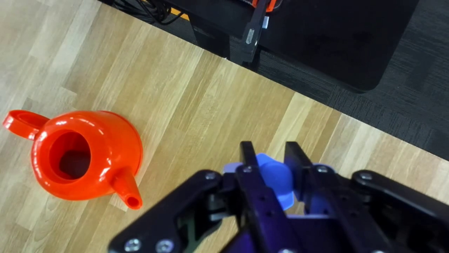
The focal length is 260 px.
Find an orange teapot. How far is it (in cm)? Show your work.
Pixel: (108, 148)
Edges: (72, 200), (73, 111)
Apparent span = √((73 - 72)² + (200 - 111)²) = 89 px
Real span ≈ 9.7 cm
Depth = focal length · real span / apparent span = 260 · 9.7 / 89 = 28.3 cm
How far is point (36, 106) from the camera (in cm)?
36.9
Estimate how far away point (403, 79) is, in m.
1.115
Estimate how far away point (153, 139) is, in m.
0.358
